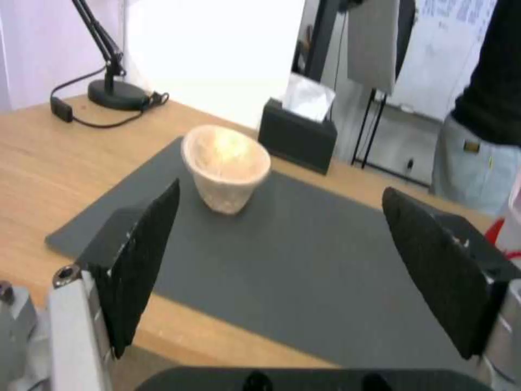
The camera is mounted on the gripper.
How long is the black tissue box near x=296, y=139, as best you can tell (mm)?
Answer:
193
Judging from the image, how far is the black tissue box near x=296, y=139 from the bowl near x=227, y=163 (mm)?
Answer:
243
